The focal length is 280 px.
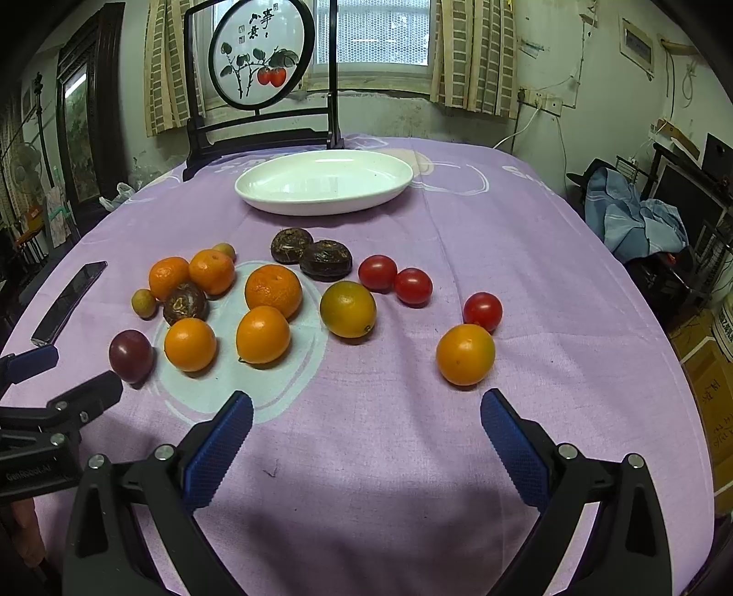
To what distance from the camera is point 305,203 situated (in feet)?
0.914

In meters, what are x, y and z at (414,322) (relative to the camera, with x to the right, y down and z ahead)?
(0.035, 0.007, 0.211)

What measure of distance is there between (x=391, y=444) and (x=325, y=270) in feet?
0.484

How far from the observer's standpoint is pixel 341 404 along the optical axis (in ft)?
0.533

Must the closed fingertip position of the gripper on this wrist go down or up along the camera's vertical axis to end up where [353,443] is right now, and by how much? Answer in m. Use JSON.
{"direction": "down", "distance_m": 0.036}

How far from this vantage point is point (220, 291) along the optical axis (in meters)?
0.224

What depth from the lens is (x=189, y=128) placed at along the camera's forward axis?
45.3 cm

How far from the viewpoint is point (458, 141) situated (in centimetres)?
100.2

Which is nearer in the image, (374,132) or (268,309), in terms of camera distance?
(268,309)

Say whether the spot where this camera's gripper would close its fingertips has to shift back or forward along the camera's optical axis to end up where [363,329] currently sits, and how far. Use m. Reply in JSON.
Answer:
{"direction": "forward", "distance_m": 0.054}

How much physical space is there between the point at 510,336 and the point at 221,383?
211 mm

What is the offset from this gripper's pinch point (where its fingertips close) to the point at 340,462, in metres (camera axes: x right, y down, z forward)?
(-0.016, 0.044, 0.007)

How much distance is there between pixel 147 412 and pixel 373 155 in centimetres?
48.2

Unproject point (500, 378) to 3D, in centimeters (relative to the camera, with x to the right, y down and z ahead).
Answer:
(8.9, 4.4, 17.1)

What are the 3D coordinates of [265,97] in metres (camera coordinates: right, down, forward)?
(-0.213, -0.447, 0.430)

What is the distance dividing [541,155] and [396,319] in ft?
4.195

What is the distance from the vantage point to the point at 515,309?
216 mm

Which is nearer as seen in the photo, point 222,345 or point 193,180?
point 222,345

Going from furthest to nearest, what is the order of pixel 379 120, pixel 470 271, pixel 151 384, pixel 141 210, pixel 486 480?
pixel 379 120 → pixel 141 210 → pixel 470 271 → pixel 151 384 → pixel 486 480

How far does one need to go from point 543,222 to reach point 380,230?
24.3 centimetres

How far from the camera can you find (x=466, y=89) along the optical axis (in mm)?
689

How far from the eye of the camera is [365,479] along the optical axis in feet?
0.424

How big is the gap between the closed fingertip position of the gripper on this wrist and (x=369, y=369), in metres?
0.051

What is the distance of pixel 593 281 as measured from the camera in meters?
0.248

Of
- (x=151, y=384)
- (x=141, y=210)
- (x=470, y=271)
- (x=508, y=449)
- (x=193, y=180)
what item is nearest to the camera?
(x=508, y=449)

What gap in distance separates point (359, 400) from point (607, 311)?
26.3cm

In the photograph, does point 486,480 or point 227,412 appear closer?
point 227,412
